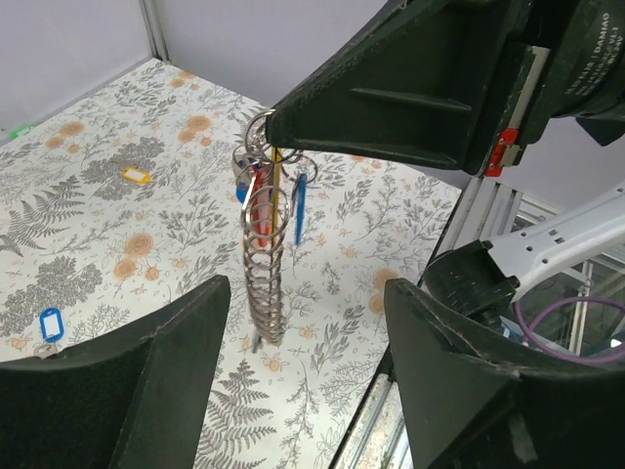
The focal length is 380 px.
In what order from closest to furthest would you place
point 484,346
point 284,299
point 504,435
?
1. point 504,435
2. point 484,346
3. point 284,299

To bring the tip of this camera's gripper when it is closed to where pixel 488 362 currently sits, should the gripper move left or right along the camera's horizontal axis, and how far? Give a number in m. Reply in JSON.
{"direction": "right", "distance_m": 0.036}

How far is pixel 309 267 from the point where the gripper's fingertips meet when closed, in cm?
39.1

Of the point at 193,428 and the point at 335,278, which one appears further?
the point at 335,278

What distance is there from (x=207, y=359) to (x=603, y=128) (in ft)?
0.79

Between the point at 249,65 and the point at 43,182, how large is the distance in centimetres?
43.4

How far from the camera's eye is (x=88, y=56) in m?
0.73

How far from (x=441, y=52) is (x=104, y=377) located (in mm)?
153

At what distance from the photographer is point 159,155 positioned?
648 mm

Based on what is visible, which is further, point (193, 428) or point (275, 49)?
point (275, 49)

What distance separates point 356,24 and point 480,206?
1.180ft

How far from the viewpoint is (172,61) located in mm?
872

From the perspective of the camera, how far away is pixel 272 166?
0.506ft

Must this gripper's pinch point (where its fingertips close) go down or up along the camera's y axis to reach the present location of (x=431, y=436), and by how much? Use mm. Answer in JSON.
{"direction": "down", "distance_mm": 30}

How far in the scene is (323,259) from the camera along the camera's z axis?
1.803 feet

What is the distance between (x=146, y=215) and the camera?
0.57 meters

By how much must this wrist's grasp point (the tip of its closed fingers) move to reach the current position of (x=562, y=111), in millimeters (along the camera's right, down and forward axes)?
(116, -76, 21)

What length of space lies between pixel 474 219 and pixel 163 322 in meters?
0.60

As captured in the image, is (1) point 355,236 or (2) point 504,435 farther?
(1) point 355,236

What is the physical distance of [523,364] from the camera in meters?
0.07

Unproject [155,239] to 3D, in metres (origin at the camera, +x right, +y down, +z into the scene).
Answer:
(-0.230, 0.000, 0.547)

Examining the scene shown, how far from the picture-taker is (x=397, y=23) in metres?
0.14

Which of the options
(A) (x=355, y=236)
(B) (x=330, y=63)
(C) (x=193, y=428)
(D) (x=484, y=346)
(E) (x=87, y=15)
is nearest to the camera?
(D) (x=484, y=346)

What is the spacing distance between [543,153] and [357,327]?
0.42 meters

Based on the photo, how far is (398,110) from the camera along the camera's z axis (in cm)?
15.5

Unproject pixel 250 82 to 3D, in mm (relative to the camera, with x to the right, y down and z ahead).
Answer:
(-136, -332, 800)

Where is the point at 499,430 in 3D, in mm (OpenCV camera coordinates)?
(30, 31, 61)
